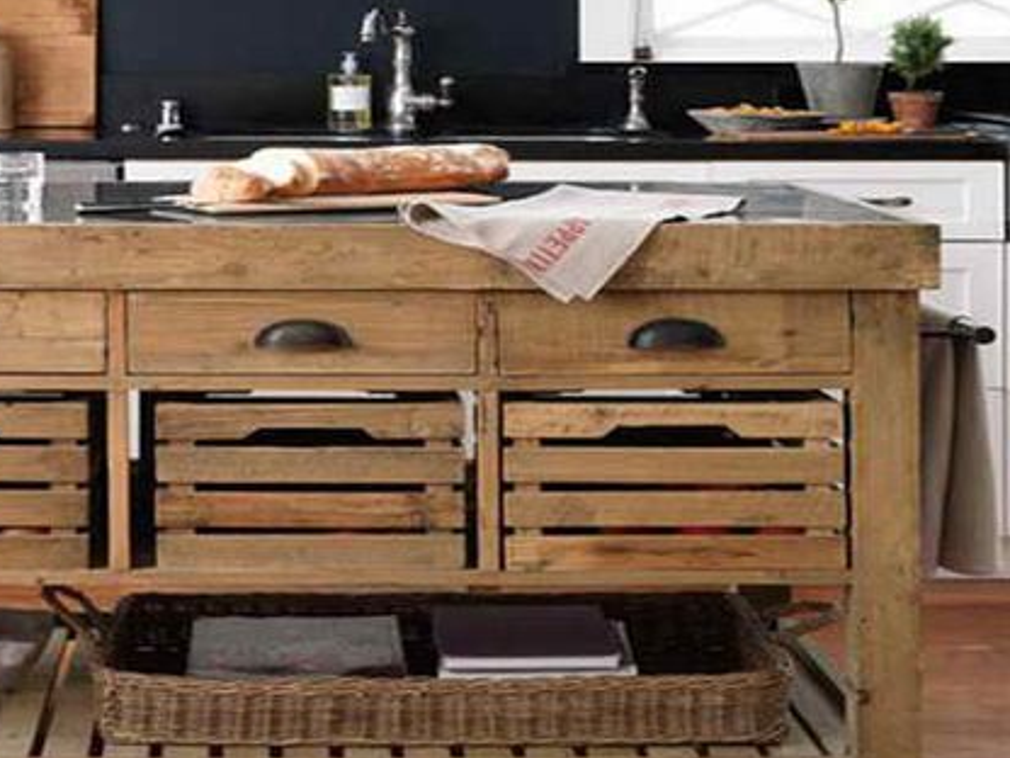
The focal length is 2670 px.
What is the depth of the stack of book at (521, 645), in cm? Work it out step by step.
Edges: (433, 642), (629, 639)
Real size ≈ 28.1 cm
Size in pixels = √((629 - 433)² + (642 - 639)²) = 196 px
Distance = focal length · real size / size in pixels = 2670 · 28.1 / 196 = 382.8 cm
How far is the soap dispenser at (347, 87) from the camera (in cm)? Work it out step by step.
Edges: (350, 50), (350, 135)
Real size ≈ 20.2 cm
Size in pixels = 135 - 50 = 85 px
Distance = focal length · real size / size in pixels = 2670 · 20.2 / 85 = 634.5 cm
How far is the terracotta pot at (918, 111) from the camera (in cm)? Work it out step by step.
Edges: (887, 100), (943, 100)
Real size ≈ 12.6 cm
Size in pixels = 943 - 887 = 56 px
Distance = focal length · real size / size in pixels = 2670 · 12.6 / 56 = 600.8 cm
